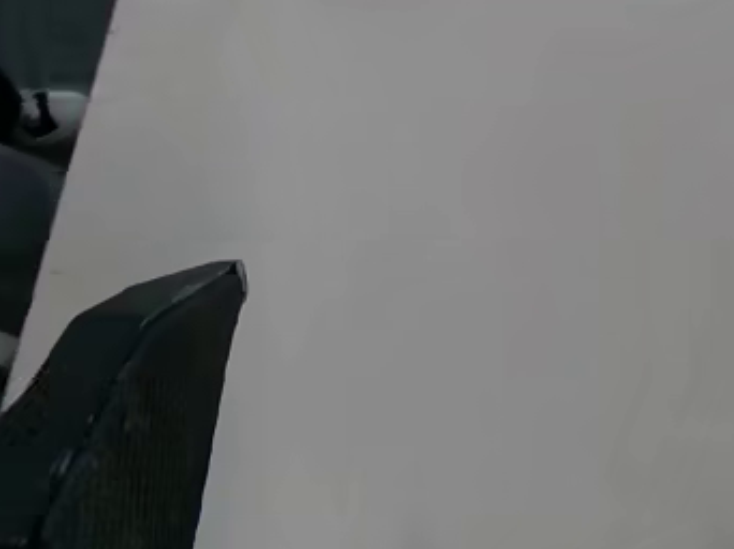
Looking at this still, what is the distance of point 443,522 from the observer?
8.56 inches

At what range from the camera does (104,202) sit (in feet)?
0.949

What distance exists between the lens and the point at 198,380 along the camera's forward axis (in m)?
0.090

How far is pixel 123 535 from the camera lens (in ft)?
0.234

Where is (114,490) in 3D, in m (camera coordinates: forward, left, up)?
(0.070, 0.020, -0.017)

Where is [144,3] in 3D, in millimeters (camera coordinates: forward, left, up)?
(342, 90, 110)

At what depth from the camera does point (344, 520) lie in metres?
0.219

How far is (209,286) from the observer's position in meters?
0.094

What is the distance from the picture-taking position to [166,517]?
3.18 inches

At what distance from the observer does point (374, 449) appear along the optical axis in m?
0.229

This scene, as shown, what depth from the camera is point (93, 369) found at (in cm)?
7.3

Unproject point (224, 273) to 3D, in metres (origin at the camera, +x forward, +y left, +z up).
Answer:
(0.100, 0.016, 0.000)
